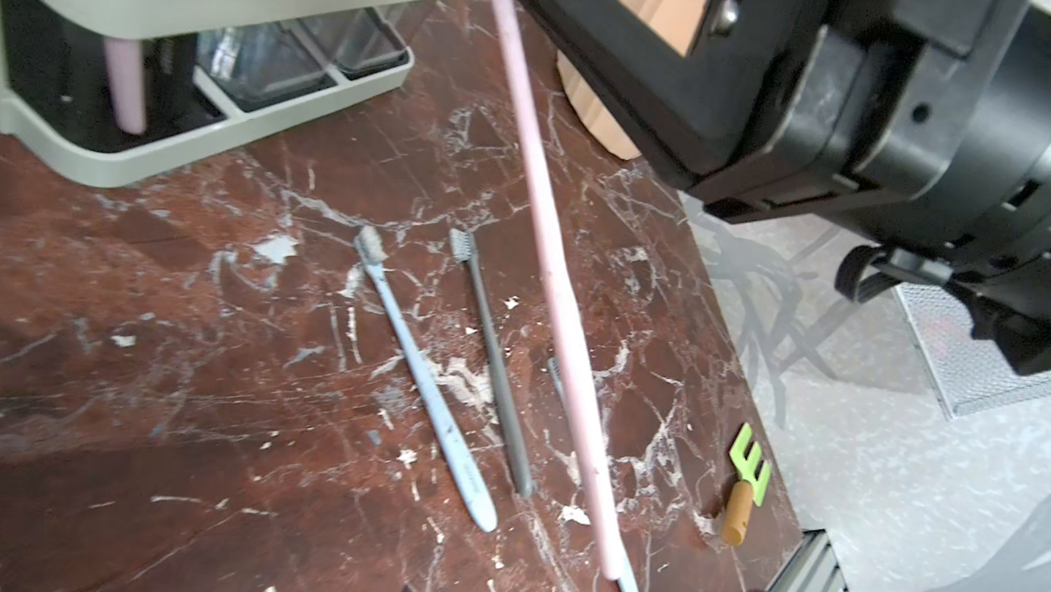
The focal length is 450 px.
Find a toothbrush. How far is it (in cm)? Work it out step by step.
Location: (471, 486)
Edge pixels: (361, 230), (490, 531)
Apparent size = sqrt((490 - 361)^2 + (531 - 230)^2) = 327 px
Actual size ≈ 18.2 cm
Depth = focal length * actual size / apparent size = 450 * 18.2 / 327 = 25.0 cm
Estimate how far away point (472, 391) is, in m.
0.300
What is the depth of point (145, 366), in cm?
18.7
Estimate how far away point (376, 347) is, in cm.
26.3
